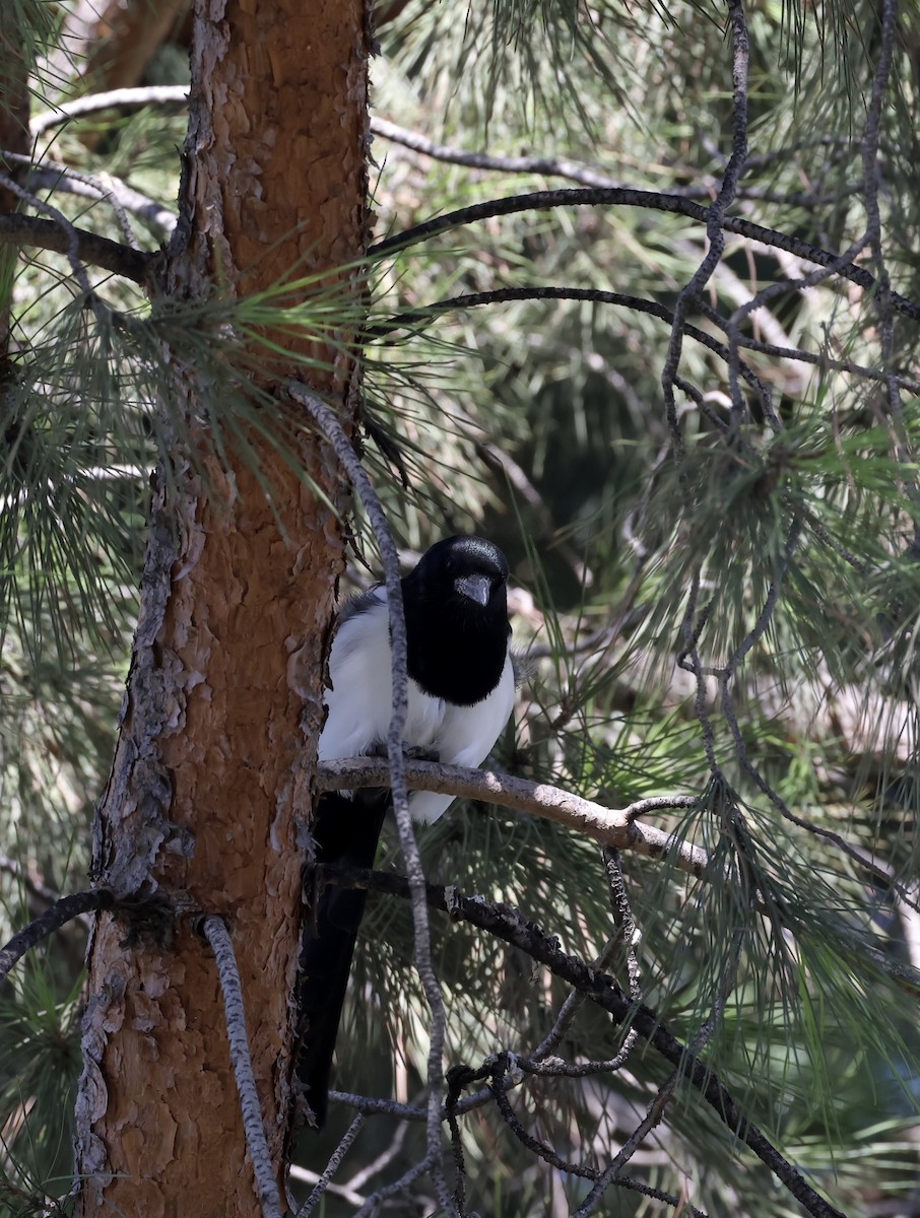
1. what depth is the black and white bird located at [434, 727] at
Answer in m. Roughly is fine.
Roughly 1.43 metres from the viewpoint.
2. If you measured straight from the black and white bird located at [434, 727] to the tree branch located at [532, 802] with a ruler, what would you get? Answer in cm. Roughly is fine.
My estimate is 32 centimetres.
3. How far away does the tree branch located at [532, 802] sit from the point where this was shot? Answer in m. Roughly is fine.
That's 1.12 metres.
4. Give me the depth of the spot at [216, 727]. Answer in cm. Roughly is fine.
I'd estimate 101 centimetres.
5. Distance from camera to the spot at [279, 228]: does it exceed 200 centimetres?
No.
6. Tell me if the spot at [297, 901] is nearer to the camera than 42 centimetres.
No.
